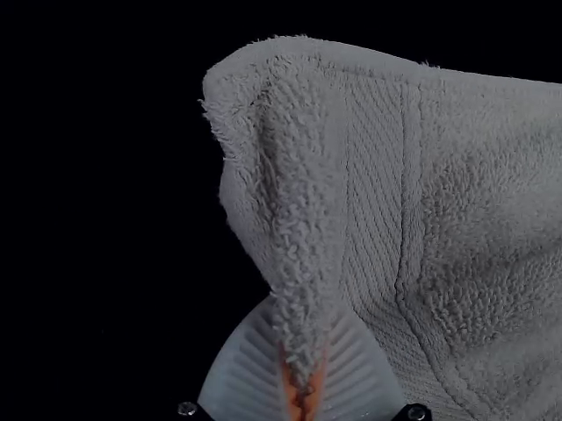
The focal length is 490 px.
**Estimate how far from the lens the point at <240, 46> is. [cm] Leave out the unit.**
20.3

